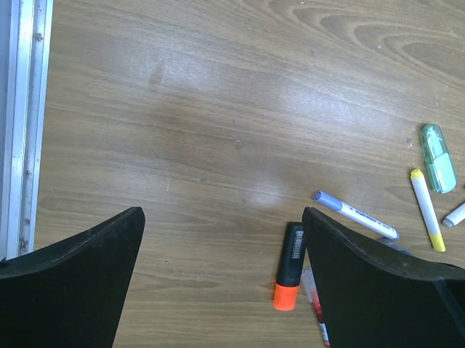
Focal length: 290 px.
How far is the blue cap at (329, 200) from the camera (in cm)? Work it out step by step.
Actual size ~ 3.3 cm
Opposite edges: (315, 194), (342, 207)
Size in pixels = sqrt((342 - 315)**2 + (207 - 194)**2) = 30 px
Distance from the camera = focal length * actual size / size in pixels = 290 * 3.3 / 30 = 31.9 cm
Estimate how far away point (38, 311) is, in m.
0.070
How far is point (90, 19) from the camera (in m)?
0.228
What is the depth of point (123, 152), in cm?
26.2
